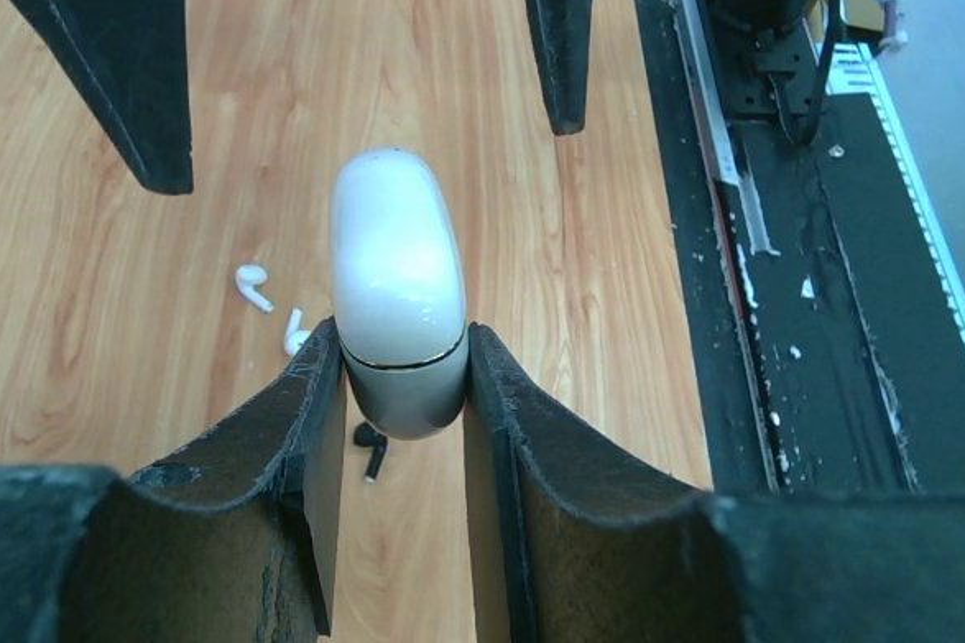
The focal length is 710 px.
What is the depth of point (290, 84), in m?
0.505
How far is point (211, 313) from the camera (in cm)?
42.1
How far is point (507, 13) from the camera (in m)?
0.537
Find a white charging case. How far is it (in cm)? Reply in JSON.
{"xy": [397, 267], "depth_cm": 11.2}
